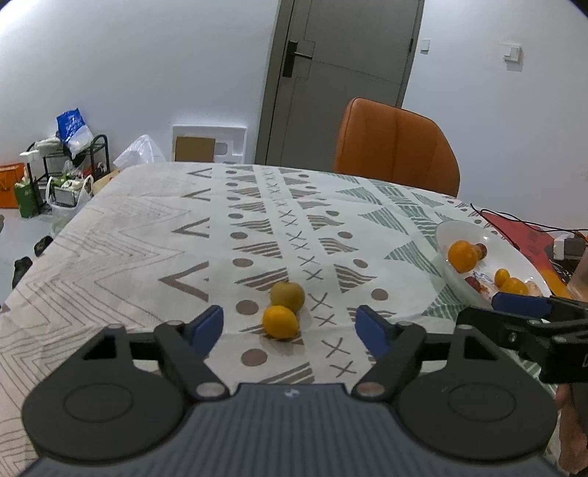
Operator: What's the depth of the spot at pixel column 212, row 29 in this frame?
Robot: Somewhere near 114.8 cm.
Operator: Need the closer of the spot at pixel column 118, row 345 and the spot at pixel column 473, row 182 to the camera.
Robot: The spot at pixel column 118, row 345 is closest.
Operator: Next, the distance between the spot at pixel column 164, row 212 and the spot at pixel column 154, row 148.
Robot: Approximately 134.9 cm.
Operator: How far is the spot at pixel column 473, row 182 away from the spot at pixel column 424, row 132?
Robot: I'd say 50.3 cm.
Operator: How far away does the spot at pixel column 424, row 132 sit from the point where this was shot?
Robot: Estimated at 76.2 cm.
Operator: Quick one: the spot at pixel column 164, row 212 or the spot at pixel column 285, row 118, which is farther out from the camera?
Robot: The more distant is the spot at pixel column 285, row 118.
Operator: How far does the spot at pixel column 285, row 118 sit from the spot at pixel column 118, row 345?
Robot: roughly 168.1 cm
Operator: I want to know how far the spot at pixel column 154, row 148 is from the camera.
Robot: Depth: 137.6 cm.
